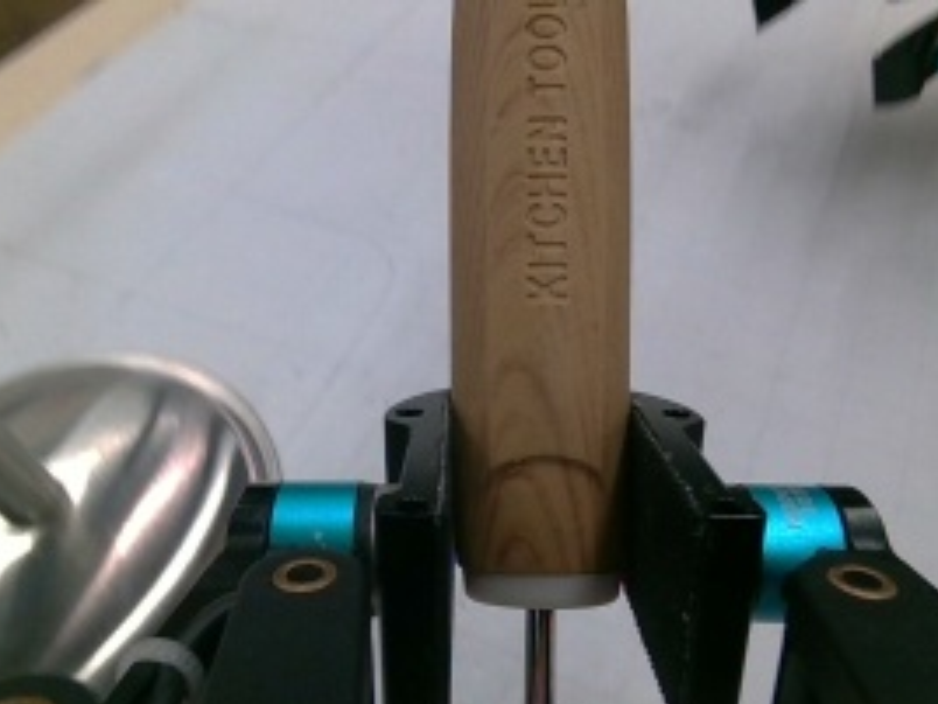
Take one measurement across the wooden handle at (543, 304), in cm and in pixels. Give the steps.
True size ≈ 2.1 cm
Opposite edges: (453, 304), (628, 304)
Size in the image = 628 − 453 = 175 px
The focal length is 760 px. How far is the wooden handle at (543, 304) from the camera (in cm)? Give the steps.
Depth = focal length × true size / size in the image = 760 × 2.1 / 175 = 9.1 cm
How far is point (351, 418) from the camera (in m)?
0.28
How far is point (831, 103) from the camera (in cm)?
38.2
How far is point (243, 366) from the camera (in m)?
0.29
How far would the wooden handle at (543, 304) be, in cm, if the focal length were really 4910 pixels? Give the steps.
Depth = focal length × true size / size in the image = 4910 × 2.1 / 175 = 58.9 cm
